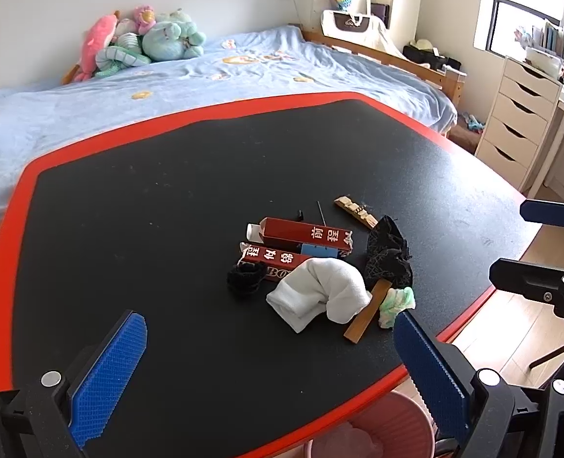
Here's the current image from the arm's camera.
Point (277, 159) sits thirty-nine centimetres from the camera.
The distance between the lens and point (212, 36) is one hundred thirty-seven centimetres.
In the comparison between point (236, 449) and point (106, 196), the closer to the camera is point (236, 449).
